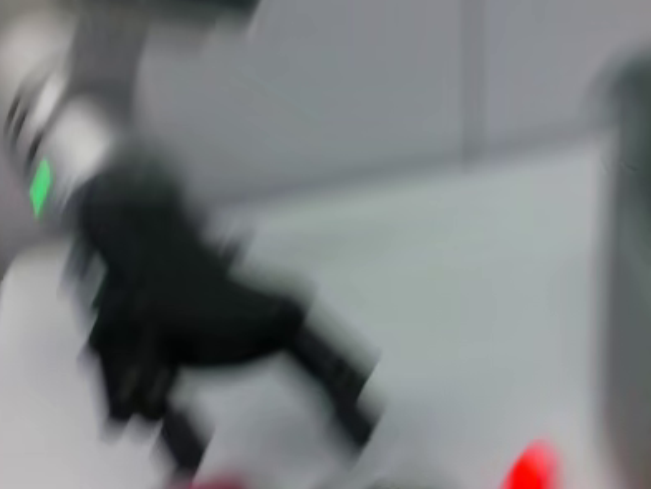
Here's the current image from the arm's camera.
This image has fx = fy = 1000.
Using depth, how far is the spot at pixel 254,163 from the spot at pixel 43,406?
30.0 cm.
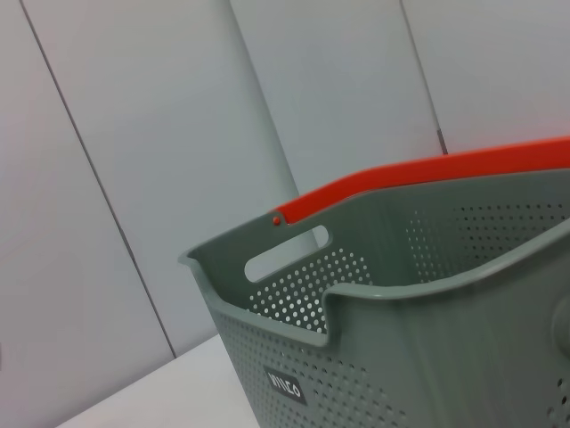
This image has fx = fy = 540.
Using depth, how far is the spot at pixel 346,275 from the spot at pixel 179,220?
34.2 cm.
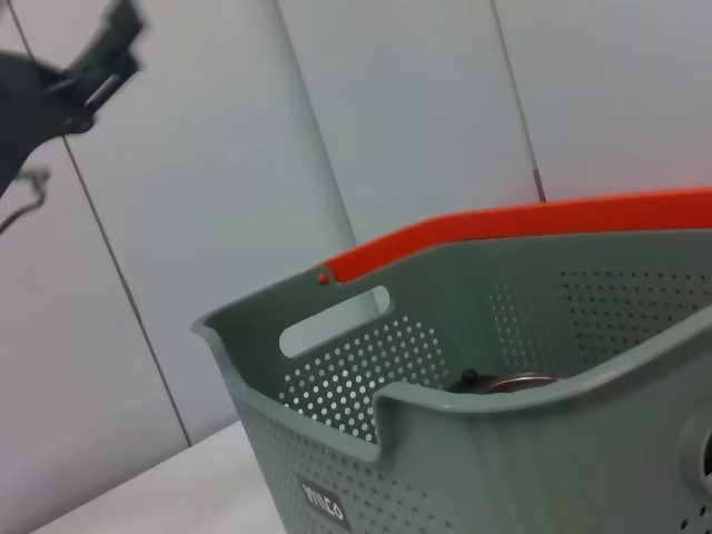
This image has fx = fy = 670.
Using depth, how far is the spot at pixel 691,419 from the spot at pixel 423,385?
38.1 cm.
